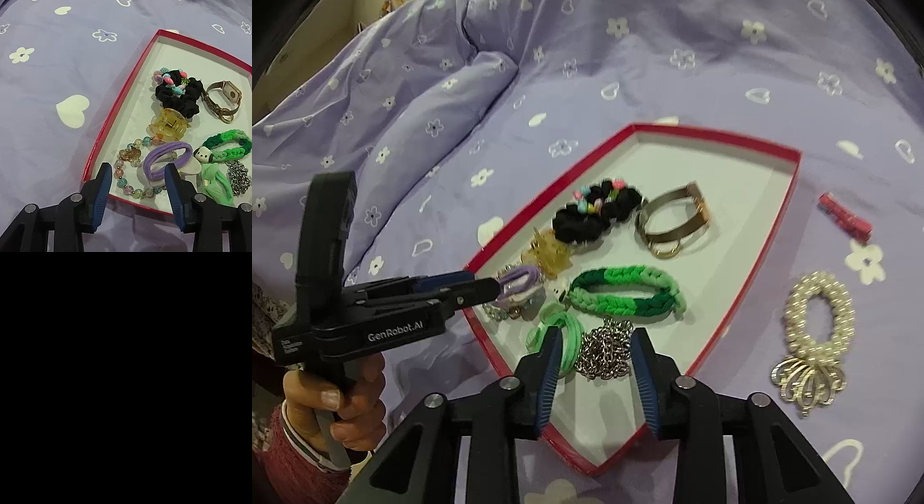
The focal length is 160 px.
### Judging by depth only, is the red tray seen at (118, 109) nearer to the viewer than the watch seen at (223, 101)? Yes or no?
yes

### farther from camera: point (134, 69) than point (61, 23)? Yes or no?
no

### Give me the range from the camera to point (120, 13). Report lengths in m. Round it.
0.28

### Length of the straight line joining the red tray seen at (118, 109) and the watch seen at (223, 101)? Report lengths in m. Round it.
0.16

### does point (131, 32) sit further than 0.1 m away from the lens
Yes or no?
yes

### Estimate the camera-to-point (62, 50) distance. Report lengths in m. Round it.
0.21

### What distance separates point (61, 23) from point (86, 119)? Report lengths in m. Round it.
0.22

